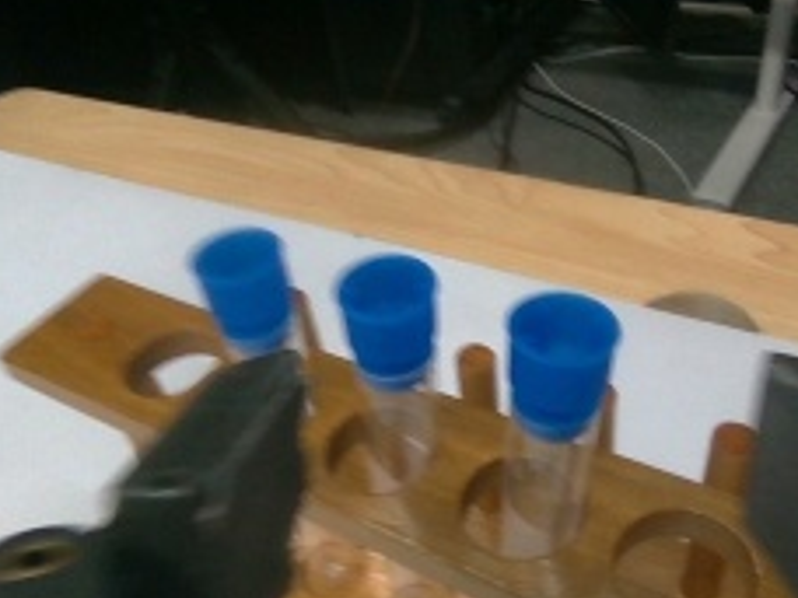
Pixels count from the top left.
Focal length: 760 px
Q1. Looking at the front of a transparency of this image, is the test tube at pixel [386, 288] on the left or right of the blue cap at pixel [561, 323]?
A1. left

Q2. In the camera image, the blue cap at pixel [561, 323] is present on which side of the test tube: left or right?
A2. right

